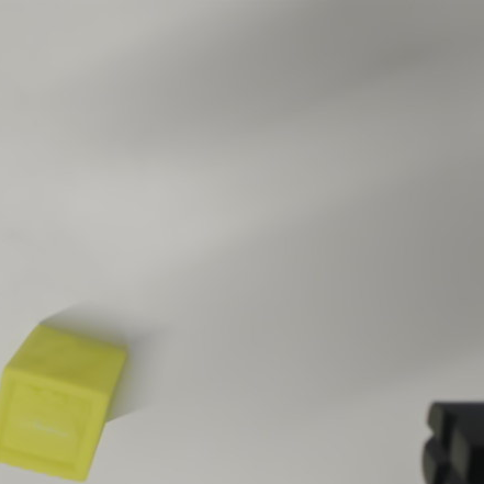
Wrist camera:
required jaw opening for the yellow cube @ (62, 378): 5.5 centimeters
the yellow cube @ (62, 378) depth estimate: 28.8 centimeters
